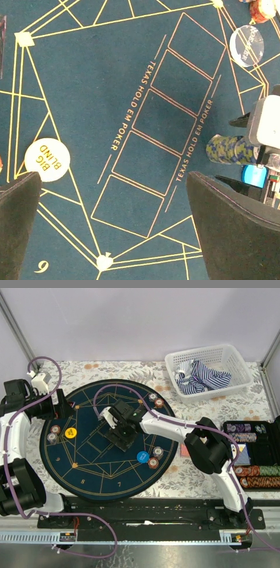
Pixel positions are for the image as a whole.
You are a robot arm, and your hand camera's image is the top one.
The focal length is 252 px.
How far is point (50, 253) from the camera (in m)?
0.297
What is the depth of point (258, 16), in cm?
39.8
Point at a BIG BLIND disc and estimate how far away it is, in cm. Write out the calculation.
Pixel: (47, 160)
Edges: (29, 146), (66, 171)
Span in pixels = sqrt((66 - 29)**2 + (171 - 146)**2) = 45 px
Real span ~ 5.1 cm
Depth = focal length * real span / span in pixels = 252 * 5.1 / 45 = 28.6 cm
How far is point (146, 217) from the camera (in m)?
0.343
